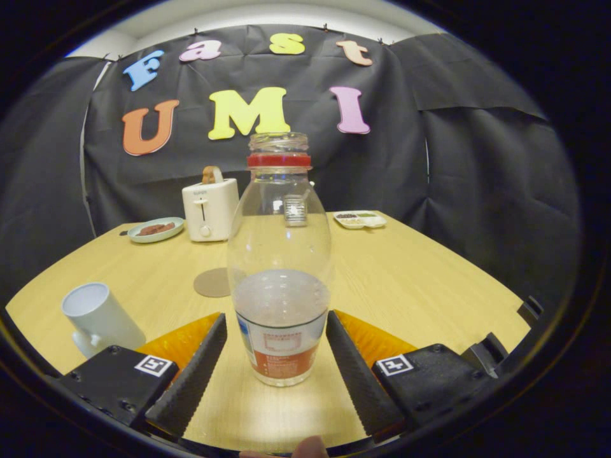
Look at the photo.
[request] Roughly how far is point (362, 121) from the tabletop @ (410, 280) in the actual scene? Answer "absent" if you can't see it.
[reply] 80.7 cm
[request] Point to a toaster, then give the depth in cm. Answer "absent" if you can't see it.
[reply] (209, 207), 46.7 cm
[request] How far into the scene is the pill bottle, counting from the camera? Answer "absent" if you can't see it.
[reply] absent
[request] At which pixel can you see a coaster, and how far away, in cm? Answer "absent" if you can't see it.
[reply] (212, 282), 31.2 cm
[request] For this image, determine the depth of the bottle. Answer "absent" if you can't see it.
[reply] 10.2 cm
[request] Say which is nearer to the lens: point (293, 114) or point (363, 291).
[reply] point (363, 291)
